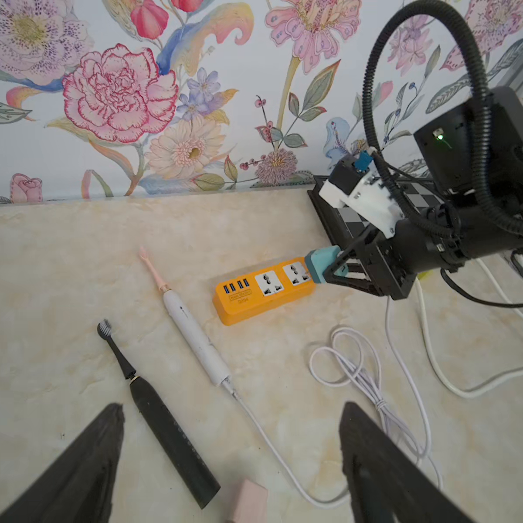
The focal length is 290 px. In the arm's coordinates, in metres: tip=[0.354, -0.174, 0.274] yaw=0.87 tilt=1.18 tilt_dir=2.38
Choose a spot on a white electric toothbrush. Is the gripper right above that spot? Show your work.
White electric toothbrush: at (195, 336)
Spot straight below the gripper: (191, 489)
Offset right in the image: about -0.010 m
Offset up in the image: about 0.145 m
Image right, in the arm's axes = (cos(yaw), sin(yaw)) = (cos(0.87), sin(0.87)) = (0.645, 0.764)
Image up, in the arm's axes = (-sin(yaw), cos(yaw)) = (-0.764, 0.645)
Move = offset right * image right + offset up * image up = -0.010 * (0.645, 0.764) + 0.145 * (-0.764, 0.645) = (-0.117, 0.086) m
New position = tip + move = (0.354, -0.174) + (-0.117, 0.086) = (0.237, -0.088) m
Distance to move = sqrt((-0.117)^2 + 0.086^2) = 0.145 m
Lined up (within 0.02 m)? 0.145 >= 0.02, so no
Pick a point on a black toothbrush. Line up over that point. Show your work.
Black toothbrush: at (168, 434)
Spot straight below the gripper: (191, 489)
Offset right in the image: about -0.027 m
Offset up in the image: about 0.041 m
Image right, in the arm's axes = (cos(yaw), sin(yaw)) = (cos(0.87), sin(0.87)) = (0.645, 0.764)
Image up, in the arm's axes = (-sin(yaw), cos(yaw)) = (-0.764, 0.645)
Move = offset right * image right + offset up * image up = -0.027 * (0.645, 0.764) + 0.041 * (-0.764, 0.645) = (-0.049, 0.006) m
New position = tip + move = (0.354, -0.174) + (-0.049, 0.006) = (0.305, -0.168) m
Distance to move = sqrt((-0.049)^2 + 0.006^2) = 0.049 m
Lined up before the move (within 0.02 m)? 0.049 >= 0.02, so no
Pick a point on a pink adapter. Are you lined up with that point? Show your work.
Pink adapter: at (249, 500)
Spot straight below the gripper: (191, 489)
Offset right in the image: about 0.052 m
Offset up in the image: about -0.009 m
Image right, in the arm's axes = (cos(yaw), sin(yaw)) = (cos(0.87), sin(0.87)) = (0.645, 0.764)
Image up, in the arm's axes = (-sin(yaw), cos(yaw)) = (-0.764, 0.645)
Move = offset right * image right + offset up * image up = 0.052 * (0.645, 0.764) + (-0.009) * (-0.764, 0.645) = (0.040, 0.034) m
New position = tip + move = (0.354, -0.174) + (0.040, 0.034) = (0.394, -0.140) m
Distance to move = sqrt(0.040^2 + 0.034^2) = 0.052 m
Lined up (within 0.02 m)? 0.052 >= 0.02, so no
